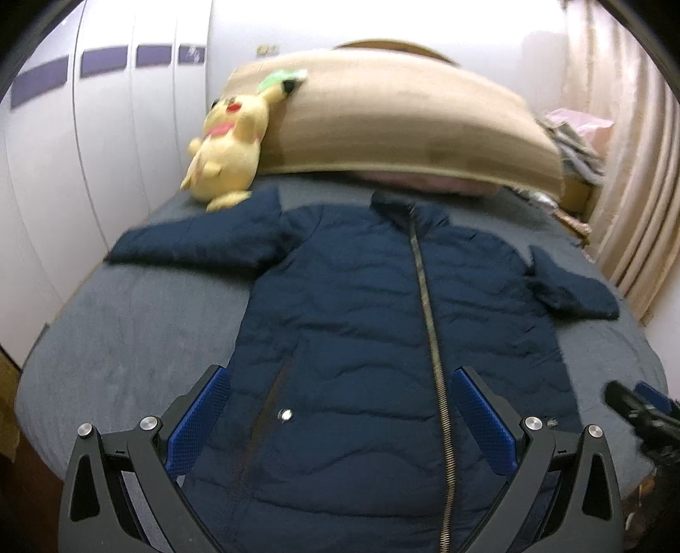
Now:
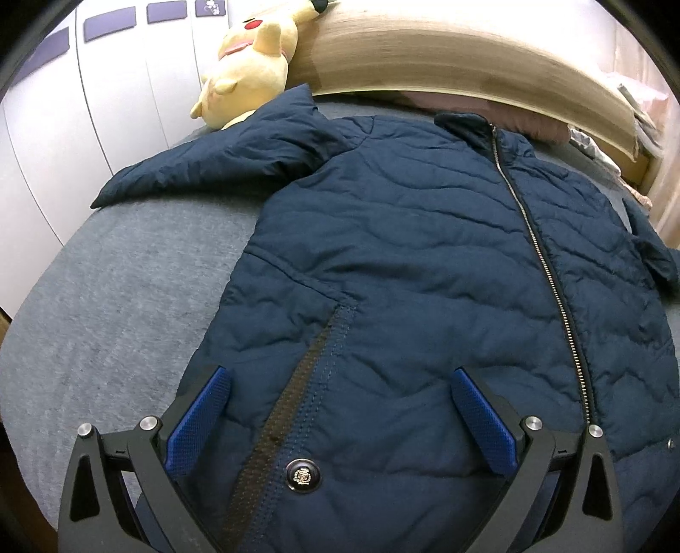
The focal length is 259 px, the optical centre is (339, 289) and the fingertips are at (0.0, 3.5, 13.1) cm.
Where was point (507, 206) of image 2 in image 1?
[408, 275]
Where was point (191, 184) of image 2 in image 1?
[199, 264]
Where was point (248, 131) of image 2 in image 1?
[238, 229]
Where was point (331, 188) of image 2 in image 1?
[291, 274]
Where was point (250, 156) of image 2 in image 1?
[241, 251]
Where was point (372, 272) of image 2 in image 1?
[313, 327]
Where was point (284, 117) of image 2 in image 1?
[262, 220]
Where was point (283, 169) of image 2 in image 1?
[262, 262]
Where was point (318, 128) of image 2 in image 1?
[283, 230]
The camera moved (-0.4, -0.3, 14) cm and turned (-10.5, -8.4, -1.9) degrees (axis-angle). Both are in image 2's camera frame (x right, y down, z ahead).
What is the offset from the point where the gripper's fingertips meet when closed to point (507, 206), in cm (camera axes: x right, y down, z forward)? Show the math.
Same point in image 1: (408, 275)
Lens distortion: too large to triangulate
Depth ≈ 18.8 cm
Right of the camera ≈ 15.1 cm
Down from the camera ≈ -7.5 cm
From the fingertips = (right, down, depth) − fingertips = (15.1, -7.5, 18.8) − (0.0, 3.5, 13.1) = (15.1, -11.0, 5.7) cm
If I closed now, would that point be between the fingertips? no
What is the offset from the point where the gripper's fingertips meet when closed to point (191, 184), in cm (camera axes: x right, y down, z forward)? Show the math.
Same point in image 1: (199, 264)
Lens distortion: too large to triangulate
Depth ≈ 21.5 cm
Right of the camera ≈ -14.9 cm
Down from the camera ≈ -10.6 cm
From the fingertips = (right, down, depth) − fingertips = (-14.9, -10.6, 21.5) − (0.0, 3.5, 13.1) = (-14.9, -14.1, 8.4) cm
If I closed now, would that point be between the fingertips? no
